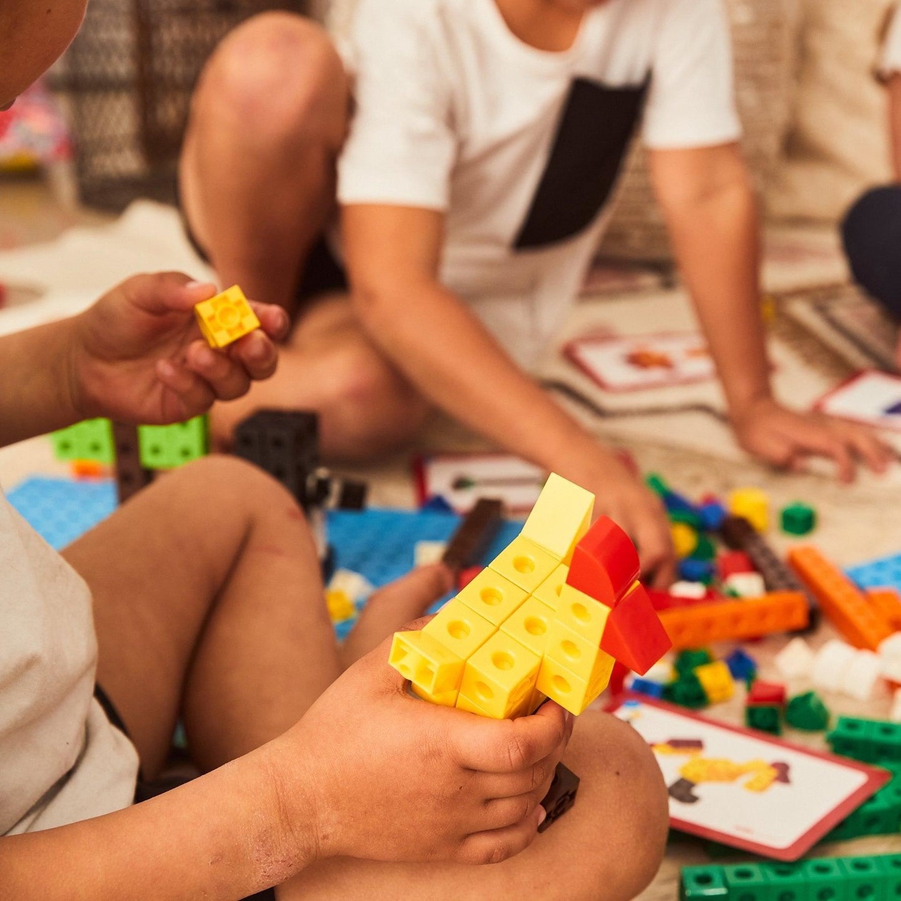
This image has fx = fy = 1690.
Report the depth value at the flashcard with red border near <748, 780>. (Unit: inches) Digits only.
Answer: 32.3
Camera-to-point at <0, 464> range, in inches? Digits only.
Answer: 44.6
Does the point at <710, 242> lie beyond 20 inches of the camera? Reply YES or NO.
Answer: YES
What distance is the point at <33, 722> from the camera at, in inches? Digits only.
Answer: 26.4
